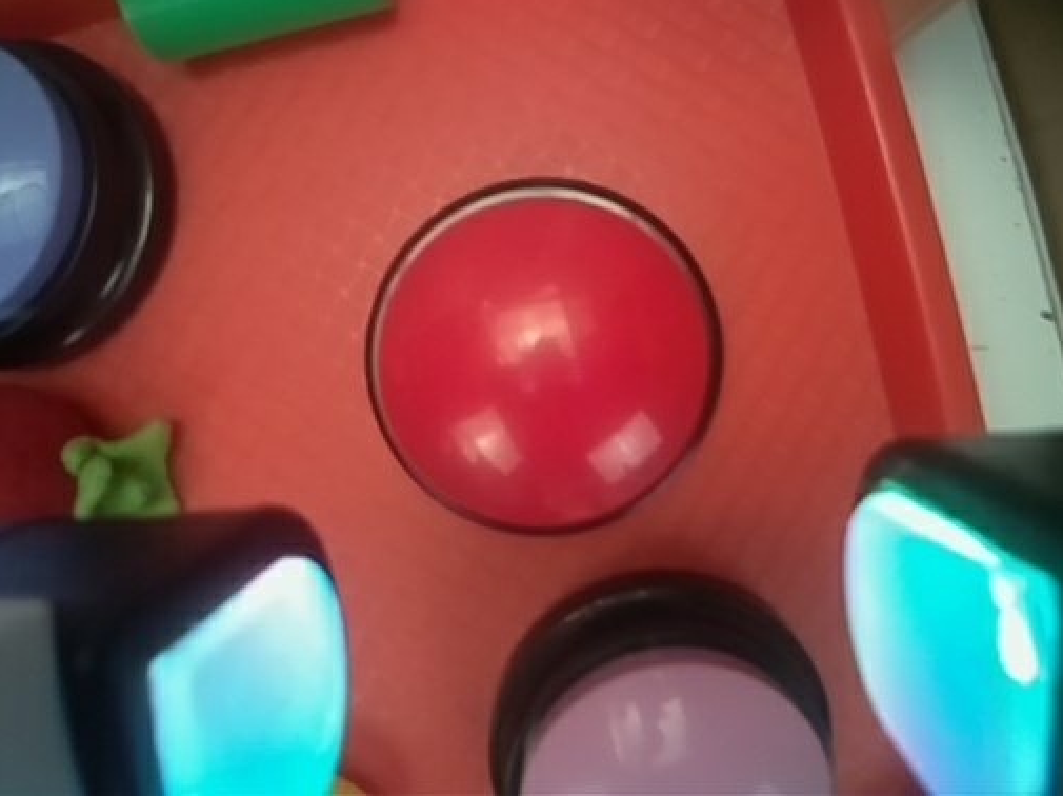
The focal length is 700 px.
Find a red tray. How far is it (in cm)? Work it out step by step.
Pixel: (638, 15)
Edges: (175, 420), (940, 253)
Apparent span = √((940 − 175)² + (420 − 253)²) = 783 px
Physical span ≈ 19.8 cm
Depth = focal length × physical span / apparent span = 700 × 19.8 / 783 = 17.7 cm
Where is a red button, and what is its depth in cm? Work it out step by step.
Pixel: (544, 337)
Edges: (371, 357), (716, 357)
Apparent span = 716 − 371 = 345 px
Physical span ≈ 7.6 cm
Depth = focal length × physical span / apparent span = 700 × 7.6 / 345 = 15.4 cm
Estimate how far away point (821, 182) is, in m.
0.189
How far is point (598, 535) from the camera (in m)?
0.181
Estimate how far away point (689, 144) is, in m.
0.187
